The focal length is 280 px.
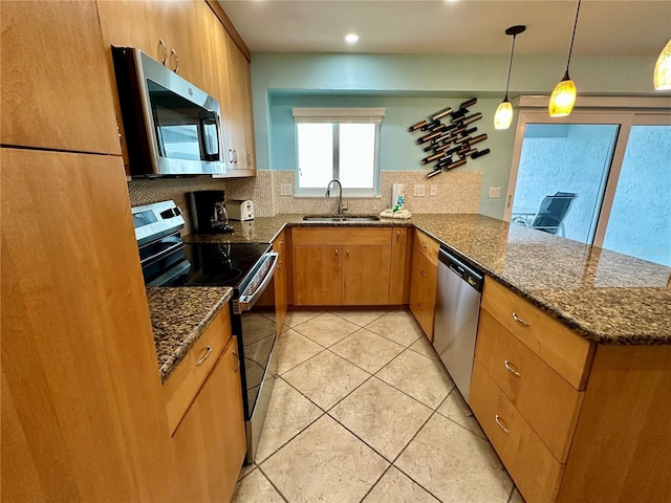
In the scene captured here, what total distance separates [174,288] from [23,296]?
801 millimetres

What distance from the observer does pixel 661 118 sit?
296cm

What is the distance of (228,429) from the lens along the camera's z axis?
1.08 m

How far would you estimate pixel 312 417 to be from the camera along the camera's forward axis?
1606 mm

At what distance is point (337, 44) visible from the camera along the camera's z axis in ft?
7.94

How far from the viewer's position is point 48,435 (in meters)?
0.36

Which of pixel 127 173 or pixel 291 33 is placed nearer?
pixel 127 173

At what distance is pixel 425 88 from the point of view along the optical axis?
2.65 metres

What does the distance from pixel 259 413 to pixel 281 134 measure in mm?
2570

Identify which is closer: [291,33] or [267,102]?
[291,33]

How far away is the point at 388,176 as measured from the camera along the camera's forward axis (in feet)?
10.1

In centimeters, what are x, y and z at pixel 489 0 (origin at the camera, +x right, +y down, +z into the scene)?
(98, -161, 182)

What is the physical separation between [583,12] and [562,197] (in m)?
1.92

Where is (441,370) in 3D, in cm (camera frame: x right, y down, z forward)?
(75, 84, 200)

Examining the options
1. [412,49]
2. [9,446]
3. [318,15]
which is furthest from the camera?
[412,49]

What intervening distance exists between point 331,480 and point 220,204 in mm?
1874

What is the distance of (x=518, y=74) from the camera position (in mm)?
2660

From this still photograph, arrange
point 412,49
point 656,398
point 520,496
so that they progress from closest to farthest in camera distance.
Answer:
point 656,398, point 520,496, point 412,49

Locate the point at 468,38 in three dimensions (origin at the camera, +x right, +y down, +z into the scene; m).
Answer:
(1.07, -1.73, 2.30)

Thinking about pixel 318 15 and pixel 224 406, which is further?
pixel 318 15

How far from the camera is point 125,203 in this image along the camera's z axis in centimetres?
50

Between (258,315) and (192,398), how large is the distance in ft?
2.16

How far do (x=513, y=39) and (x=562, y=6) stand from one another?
0.46 meters
